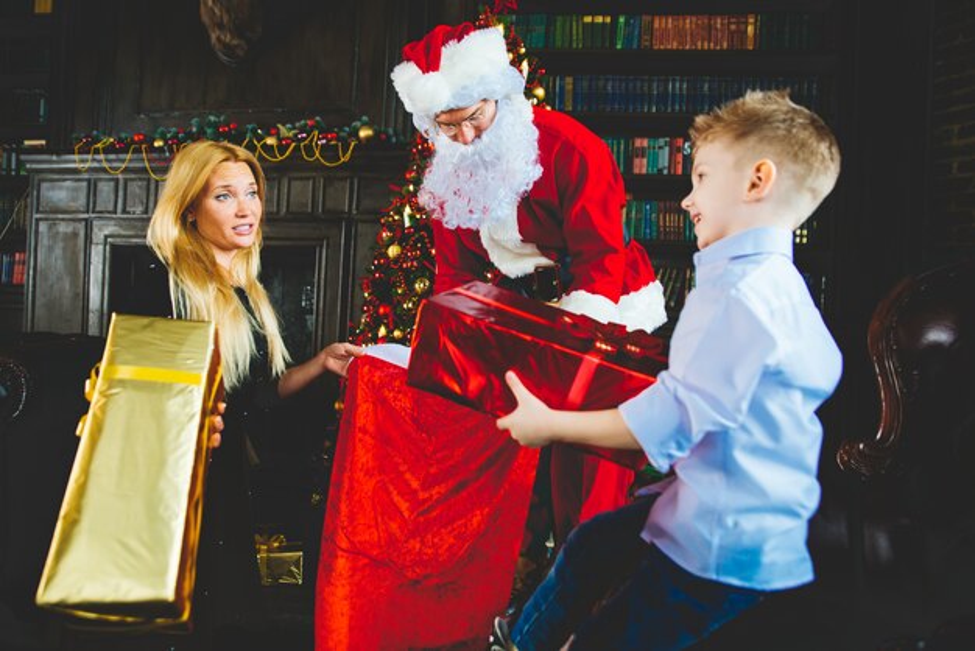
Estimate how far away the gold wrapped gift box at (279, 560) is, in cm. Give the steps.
Edges: (279, 534), (279, 585)
Physical size ≈ 17.5 cm
Apparent size = 585 - 534 = 51 px
Focal length ≈ 790 px
Depth = focal length * physical size / apparent size = 790 * 17.5 / 51 = 271.1 cm
